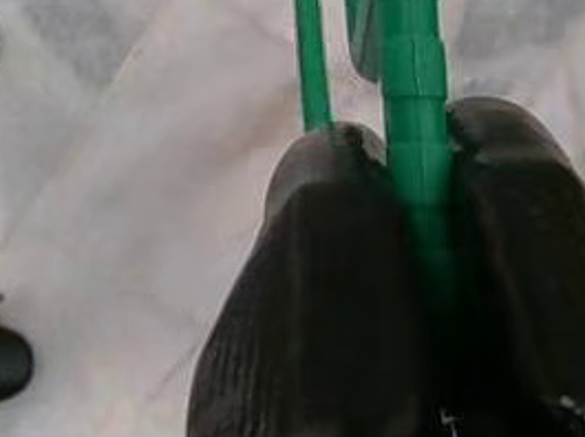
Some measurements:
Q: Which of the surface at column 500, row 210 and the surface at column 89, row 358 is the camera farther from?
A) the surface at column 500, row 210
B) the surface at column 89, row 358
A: B
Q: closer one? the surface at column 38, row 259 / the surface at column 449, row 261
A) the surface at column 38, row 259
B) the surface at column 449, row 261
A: B
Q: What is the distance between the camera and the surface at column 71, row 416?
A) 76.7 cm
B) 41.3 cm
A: A
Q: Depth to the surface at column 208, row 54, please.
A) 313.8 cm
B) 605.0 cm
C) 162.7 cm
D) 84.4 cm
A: D
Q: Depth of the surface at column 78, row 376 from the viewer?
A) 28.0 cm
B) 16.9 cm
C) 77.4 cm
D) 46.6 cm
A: C
